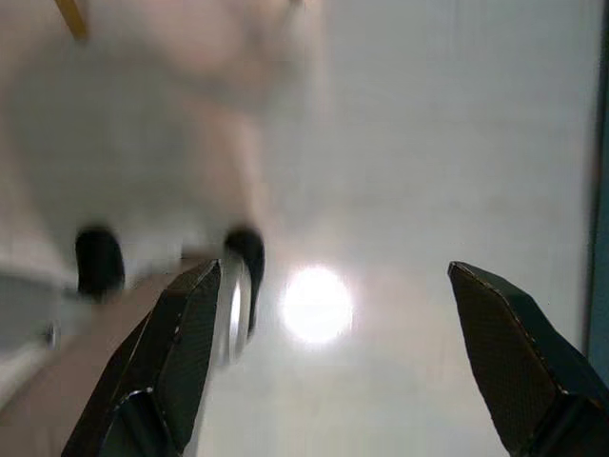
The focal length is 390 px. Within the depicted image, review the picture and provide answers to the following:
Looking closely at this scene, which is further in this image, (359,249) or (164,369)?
(359,249)

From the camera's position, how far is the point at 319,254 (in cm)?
60.1

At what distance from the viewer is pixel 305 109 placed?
1.880 feet

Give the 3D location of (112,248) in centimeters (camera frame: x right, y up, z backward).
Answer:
(-28.8, -4.0, -58.7)

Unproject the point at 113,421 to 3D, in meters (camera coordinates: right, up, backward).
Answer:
(-0.031, -0.033, -0.064)

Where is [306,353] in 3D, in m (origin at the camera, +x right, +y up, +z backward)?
(0.009, -0.210, -0.620)

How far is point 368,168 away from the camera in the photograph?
0.587 m

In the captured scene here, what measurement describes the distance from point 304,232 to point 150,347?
20.57 inches

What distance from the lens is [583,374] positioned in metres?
0.069

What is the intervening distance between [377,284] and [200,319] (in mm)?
545

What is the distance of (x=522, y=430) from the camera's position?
0.076 metres

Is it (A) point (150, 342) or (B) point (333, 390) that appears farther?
(B) point (333, 390)

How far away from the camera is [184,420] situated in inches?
3.10

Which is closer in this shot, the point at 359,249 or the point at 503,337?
the point at 503,337

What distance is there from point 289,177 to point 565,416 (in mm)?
531

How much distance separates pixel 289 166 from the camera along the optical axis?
582mm

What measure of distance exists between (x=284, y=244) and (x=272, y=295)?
8.4 centimetres

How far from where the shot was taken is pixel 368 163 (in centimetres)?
58.6

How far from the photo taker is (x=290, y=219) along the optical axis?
592 millimetres

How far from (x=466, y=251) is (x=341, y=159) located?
24.6 cm

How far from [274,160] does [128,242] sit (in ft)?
0.831
